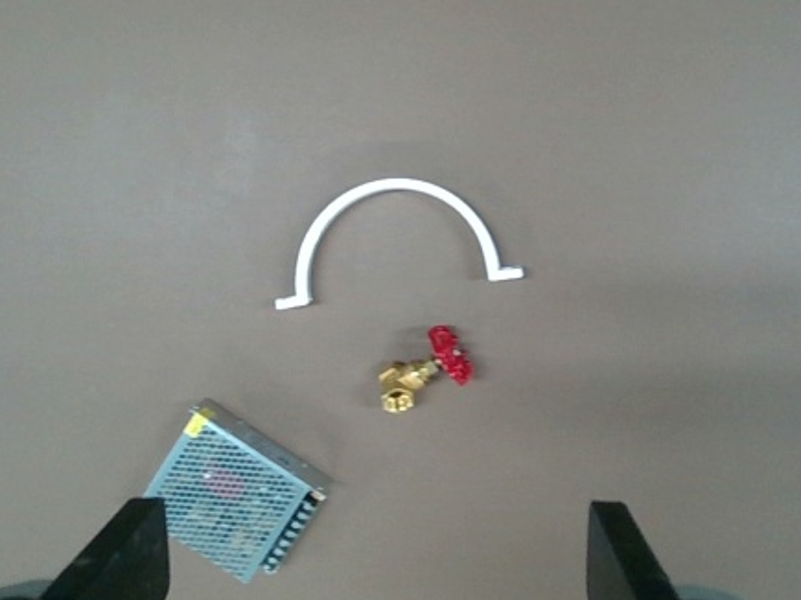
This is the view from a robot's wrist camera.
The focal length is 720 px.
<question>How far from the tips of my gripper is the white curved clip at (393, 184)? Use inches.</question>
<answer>around 17in</answer>
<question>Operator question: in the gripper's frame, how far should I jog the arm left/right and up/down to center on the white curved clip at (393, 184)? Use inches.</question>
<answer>left by 1in; up by 4in</answer>
